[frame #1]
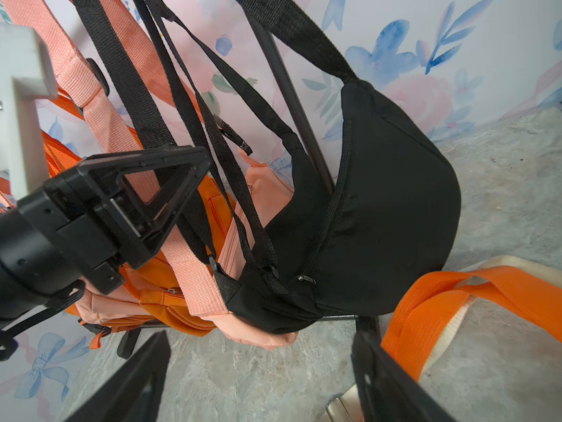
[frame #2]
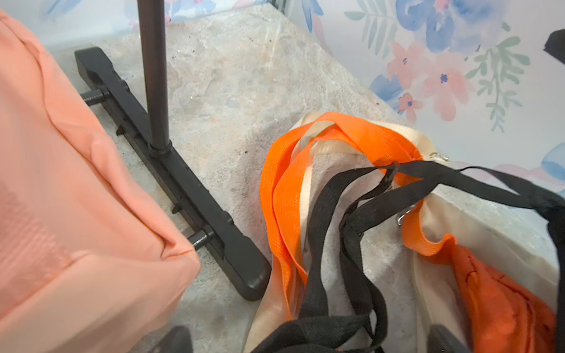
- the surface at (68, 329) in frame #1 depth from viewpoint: 667 mm
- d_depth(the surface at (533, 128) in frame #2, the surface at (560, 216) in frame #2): 147 mm
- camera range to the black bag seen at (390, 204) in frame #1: 304 mm
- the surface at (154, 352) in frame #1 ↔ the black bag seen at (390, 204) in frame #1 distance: 292 mm
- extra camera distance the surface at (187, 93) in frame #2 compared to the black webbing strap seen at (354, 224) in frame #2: 67 mm
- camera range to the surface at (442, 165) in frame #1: 288 mm
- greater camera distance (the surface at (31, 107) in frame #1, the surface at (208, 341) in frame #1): the surface at (208, 341) in frame #1
